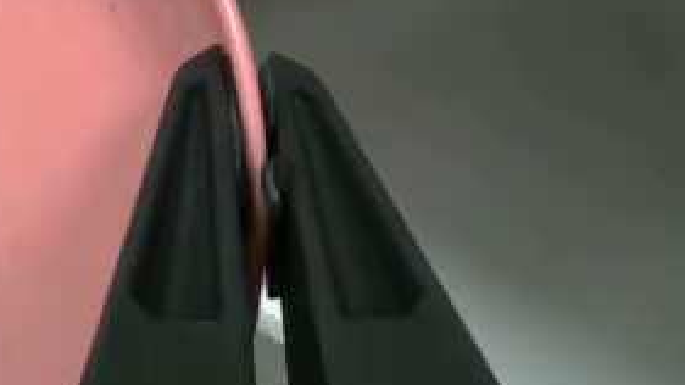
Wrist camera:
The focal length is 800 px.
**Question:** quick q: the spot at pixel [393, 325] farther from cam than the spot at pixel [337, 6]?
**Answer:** nope

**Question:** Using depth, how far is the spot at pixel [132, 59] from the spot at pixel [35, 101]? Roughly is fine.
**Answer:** ~1 in

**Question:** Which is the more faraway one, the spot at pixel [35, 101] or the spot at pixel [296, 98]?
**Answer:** the spot at pixel [35, 101]

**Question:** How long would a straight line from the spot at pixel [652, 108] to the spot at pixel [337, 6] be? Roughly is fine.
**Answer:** ~7 in

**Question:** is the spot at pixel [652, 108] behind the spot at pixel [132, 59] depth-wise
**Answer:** yep

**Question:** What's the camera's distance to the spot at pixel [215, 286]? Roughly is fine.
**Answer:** ~3 in

